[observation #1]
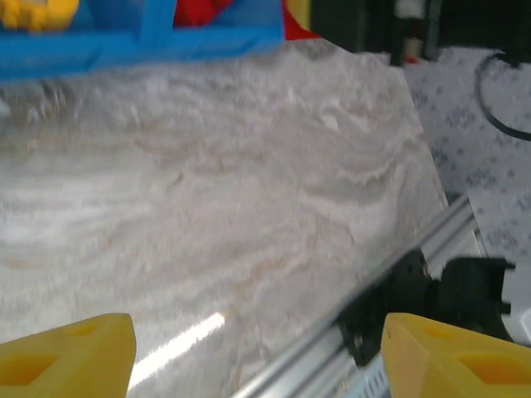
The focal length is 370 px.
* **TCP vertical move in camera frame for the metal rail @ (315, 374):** down
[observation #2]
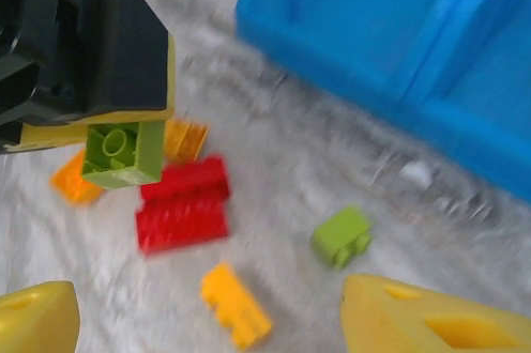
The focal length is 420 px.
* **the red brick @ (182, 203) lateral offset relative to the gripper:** left by 1.5 centimeters
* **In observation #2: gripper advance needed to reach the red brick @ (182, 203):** 17.9 centimeters
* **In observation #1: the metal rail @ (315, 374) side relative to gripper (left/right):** right
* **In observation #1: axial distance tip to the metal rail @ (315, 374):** 20.7 centimeters
